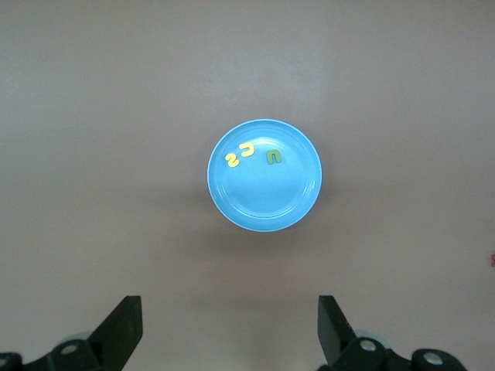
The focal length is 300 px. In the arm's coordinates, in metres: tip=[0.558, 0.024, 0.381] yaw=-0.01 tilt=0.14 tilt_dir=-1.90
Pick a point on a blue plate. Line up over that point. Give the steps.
Blue plate: pixel (264, 165)
Where the gripper would land: (253, 176)
Offset right in the image ≈ 0.020 m
Offset up in the image ≈ 0.019 m
Image right, in the arm's axes = (cos(yaw), sin(yaw)) = (cos(-0.01), sin(-0.01)) = (1.000, -0.010)
Image up, in the arm's axes = (-sin(yaw), cos(yaw)) = (0.010, 1.000)
Move = offset right · image right + offset up · image up = 0.020 · (1.000, -0.010) + 0.019 · (0.010, 1.000) = (0.020, 0.019) m
Target = tip + move = (0.558, 0.024) + (0.020, 0.019) = (0.578, 0.043) m
Length of the move = √(0.020² + 0.019²) = 0.028 m
Lined up before the move (within 0.02 m)? 0.028 ≥ 0.02, so no
